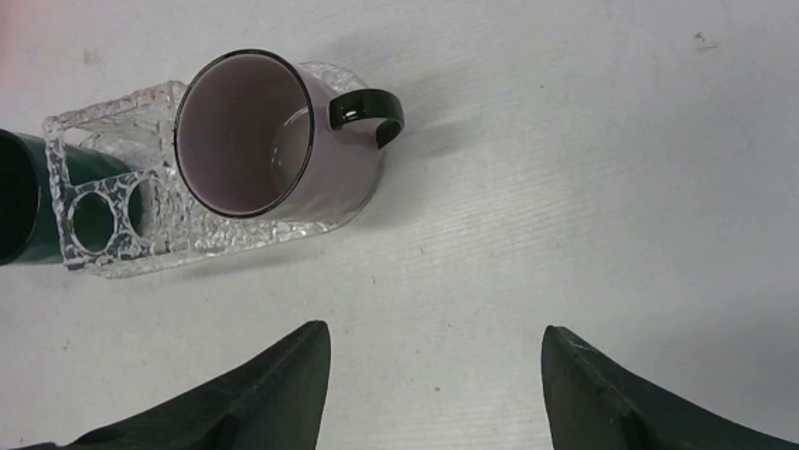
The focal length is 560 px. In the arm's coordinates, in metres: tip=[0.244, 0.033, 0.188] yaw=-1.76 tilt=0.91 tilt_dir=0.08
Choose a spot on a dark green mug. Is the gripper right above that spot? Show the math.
Dark green mug: pixel (24, 210)
Going straight down, the gripper lands at: (542, 297)
Offset right in the picture ≈ -0.311 m
Offset up in the picture ≈ 0.051 m
Picture right, in the arm's axes = (cos(yaw), sin(yaw)) = (cos(-1.76), sin(-1.76)) = (-0.188, -0.982)
Picture up, in the arm's axes = (-sin(yaw), cos(yaw)) = (0.982, -0.188)
Move = offset right × picture right + offset up × picture up = -0.311 × (-0.188, -0.982) + 0.051 × (0.982, -0.188) = (0.109, 0.296) m
Target = tip + move = (0.244, 0.033) + (0.109, 0.296) = (0.353, 0.329) m
Distance to move = √(0.109² + 0.296²) = 0.315 m
Lined up (within 0.02 m)? 0.315 ≥ 0.02, so no
